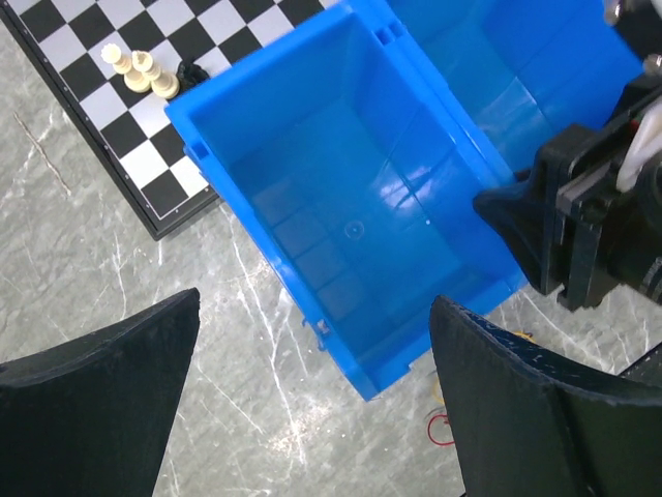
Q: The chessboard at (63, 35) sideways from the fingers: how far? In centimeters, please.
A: 26.2 centimeters to the left.
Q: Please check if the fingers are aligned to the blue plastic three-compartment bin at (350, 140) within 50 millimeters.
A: No.
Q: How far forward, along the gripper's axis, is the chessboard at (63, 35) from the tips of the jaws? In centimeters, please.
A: About 33.2 centimeters.
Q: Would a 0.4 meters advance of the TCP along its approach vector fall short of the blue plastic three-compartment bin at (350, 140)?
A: No.
